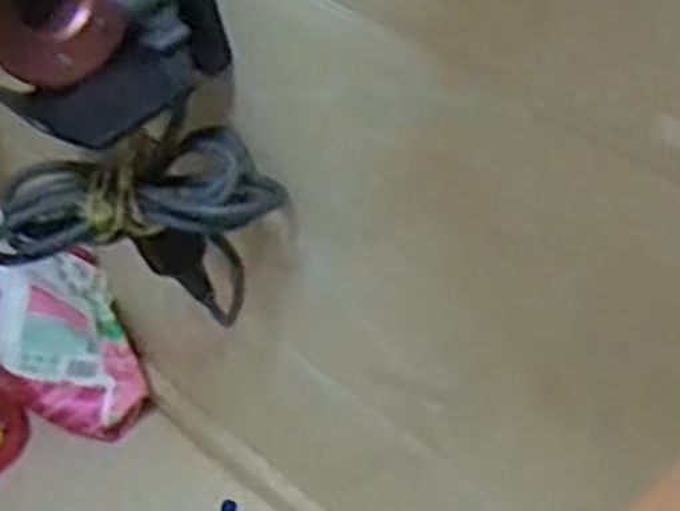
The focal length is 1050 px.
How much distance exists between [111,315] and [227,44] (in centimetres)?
49.9

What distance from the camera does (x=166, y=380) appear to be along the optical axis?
96.7 cm

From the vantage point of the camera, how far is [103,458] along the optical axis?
96.8cm

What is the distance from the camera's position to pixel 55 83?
48.1cm

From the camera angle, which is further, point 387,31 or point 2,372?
point 2,372

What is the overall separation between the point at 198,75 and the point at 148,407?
55.0 centimetres

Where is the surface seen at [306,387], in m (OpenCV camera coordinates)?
(-0.022, 0.088, 0.700)

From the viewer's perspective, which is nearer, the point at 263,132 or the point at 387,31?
the point at 387,31

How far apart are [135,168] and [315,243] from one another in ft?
0.324

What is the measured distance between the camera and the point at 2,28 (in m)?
0.449

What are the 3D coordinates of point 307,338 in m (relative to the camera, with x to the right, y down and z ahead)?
(-0.019, 0.051, 0.646)

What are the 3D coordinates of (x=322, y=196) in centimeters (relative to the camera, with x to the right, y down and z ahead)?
(-0.8, -2.8, 51.6)

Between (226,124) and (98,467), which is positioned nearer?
(226,124)

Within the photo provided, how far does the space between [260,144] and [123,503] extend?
52.5cm

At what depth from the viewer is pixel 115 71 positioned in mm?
498

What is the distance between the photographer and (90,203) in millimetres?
519

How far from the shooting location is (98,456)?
969mm

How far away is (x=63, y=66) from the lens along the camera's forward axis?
18.80 inches

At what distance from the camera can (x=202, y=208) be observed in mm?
524

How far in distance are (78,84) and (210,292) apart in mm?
188

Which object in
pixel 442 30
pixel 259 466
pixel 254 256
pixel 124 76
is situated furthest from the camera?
pixel 259 466

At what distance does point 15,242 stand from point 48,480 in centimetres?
49.7

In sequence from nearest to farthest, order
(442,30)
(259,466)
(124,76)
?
(442,30) → (124,76) → (259,466)
